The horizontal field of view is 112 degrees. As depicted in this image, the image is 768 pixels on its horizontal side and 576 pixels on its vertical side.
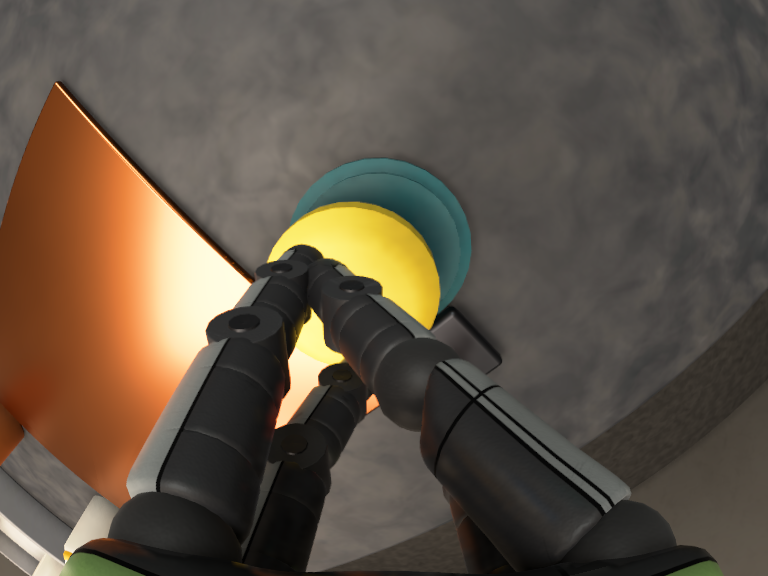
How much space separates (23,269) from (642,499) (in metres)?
2.266

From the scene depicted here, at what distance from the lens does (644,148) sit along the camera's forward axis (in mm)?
211

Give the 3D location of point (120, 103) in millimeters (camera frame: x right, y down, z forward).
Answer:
(-182, -127, 207)

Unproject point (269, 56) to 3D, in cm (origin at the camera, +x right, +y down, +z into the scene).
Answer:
(-6.8, -13.8, 19.9)

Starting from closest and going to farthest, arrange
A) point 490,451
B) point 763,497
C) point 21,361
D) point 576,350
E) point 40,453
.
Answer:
point 490,451, point 576,350, point 21,361, point 40,453, point 763,497

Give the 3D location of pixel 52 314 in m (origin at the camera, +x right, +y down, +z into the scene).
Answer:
(-0.306, 0.024, 0.272)

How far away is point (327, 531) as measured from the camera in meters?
0.387

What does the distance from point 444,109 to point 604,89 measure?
0.348 ft

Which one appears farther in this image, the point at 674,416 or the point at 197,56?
the point at 674,416

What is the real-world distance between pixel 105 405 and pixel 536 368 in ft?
1.319

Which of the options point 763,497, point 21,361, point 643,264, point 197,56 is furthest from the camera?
point 763,497

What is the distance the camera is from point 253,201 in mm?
237

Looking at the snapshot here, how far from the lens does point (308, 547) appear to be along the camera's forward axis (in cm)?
7.5

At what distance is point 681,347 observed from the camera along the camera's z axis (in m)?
0.273

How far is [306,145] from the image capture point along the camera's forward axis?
0.727 ft

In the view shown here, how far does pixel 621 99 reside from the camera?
0.199 m

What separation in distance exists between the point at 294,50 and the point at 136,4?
0.416 ft

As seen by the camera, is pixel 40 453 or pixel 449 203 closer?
pixel 449 203

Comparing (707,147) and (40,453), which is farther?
(40,453)

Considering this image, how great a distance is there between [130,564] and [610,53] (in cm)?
29.1

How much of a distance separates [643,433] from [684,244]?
62.38 inches

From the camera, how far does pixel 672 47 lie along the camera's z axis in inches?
7.03

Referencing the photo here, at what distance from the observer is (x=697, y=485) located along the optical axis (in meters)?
1.256
